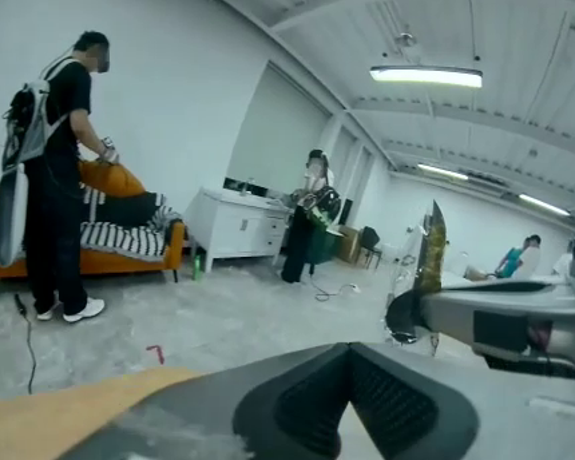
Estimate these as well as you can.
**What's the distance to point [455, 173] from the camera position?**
Around 322 cm.

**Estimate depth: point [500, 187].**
Around 269 cm.

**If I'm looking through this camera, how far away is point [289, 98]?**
Around 263 cm.

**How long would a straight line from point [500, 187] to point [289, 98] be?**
Around 444 cm.

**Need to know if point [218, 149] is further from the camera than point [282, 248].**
Nope.

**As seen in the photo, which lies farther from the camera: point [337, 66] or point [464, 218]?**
Point [464, 218].

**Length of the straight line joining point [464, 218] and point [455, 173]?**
Around 115 cm.

